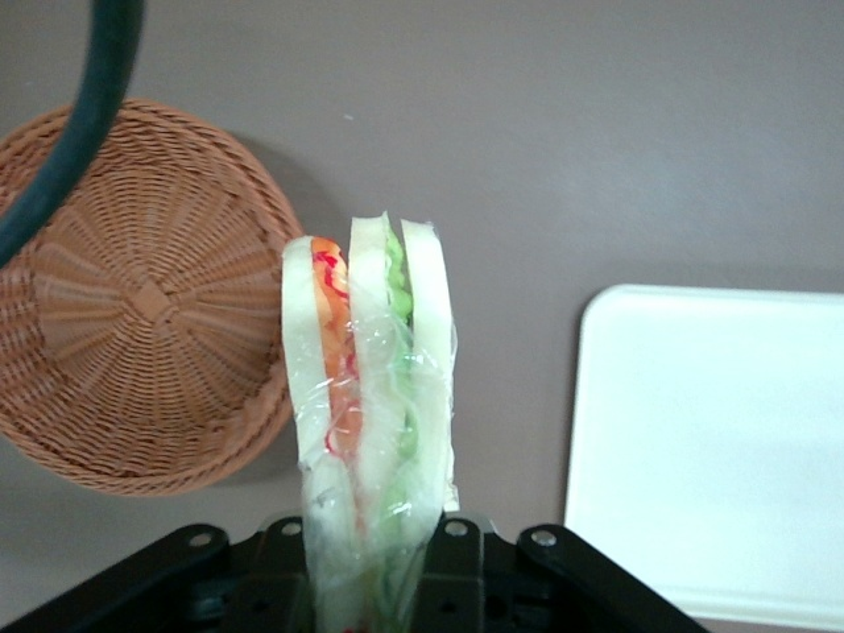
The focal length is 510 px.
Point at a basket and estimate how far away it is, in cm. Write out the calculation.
Pixel: (132, 318)
Edges: (136, 495), (159, 104)
Size in pixels = √((159 − 136)² + (495 − 104)²) = 392 px
Actual size ≈ 28.8 cm
Distance = focal length × actual size ÷ size in pixels = 510 × 28.8 ÷ 392 = 37.5 cm
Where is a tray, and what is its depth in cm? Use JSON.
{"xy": [720, 447], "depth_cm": 40.2}
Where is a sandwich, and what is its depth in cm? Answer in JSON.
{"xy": [371, 396], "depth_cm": 13.0}
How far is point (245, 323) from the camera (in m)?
0.405
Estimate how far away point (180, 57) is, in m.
0.401
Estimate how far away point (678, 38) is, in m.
0.371
